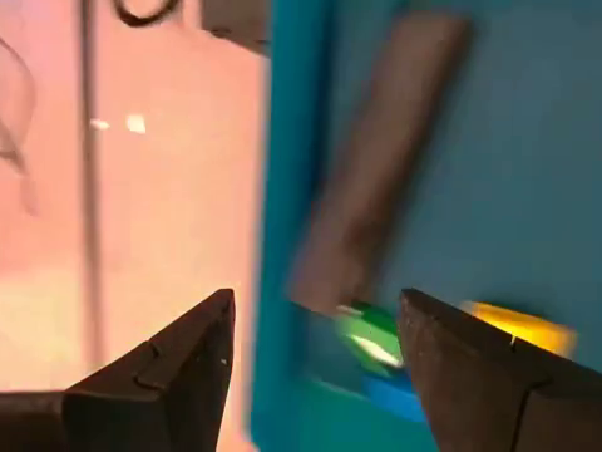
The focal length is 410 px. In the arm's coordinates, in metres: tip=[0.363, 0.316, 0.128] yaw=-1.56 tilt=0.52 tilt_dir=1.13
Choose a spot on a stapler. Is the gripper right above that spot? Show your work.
Stapler: pixel (379, 188)
Going straight down, the gripper lands at: (400, 238)
Error right in the picture ~ -0.001 m
Error up in the picture ~ 0.028 m
Picture right, in the arm's axes = (cos(yaw), sin(yaw)) = (cos(-1.56), sin(-1.56)) = (0.011, -1.000)
Picture up, in the arm's axes = (-sin(yaw), cos(yaw)) = (1.000, 0.011)
Move = error right * picture right + error up * picture up = -0.001 * (0.011, -1.000) + 0.028 * (1.000, 0.011) = (0.028, 0.001) m
Goal = tip + move = (0.363, 0.316) + (0.028, 0.001) = (0.391, 0.317) m
Distance to move = sqrt(0.028**2 + 0.001**2) = 0.028 m
Lined up (within 0.02 m)? 0.028 >= 0.02, so no
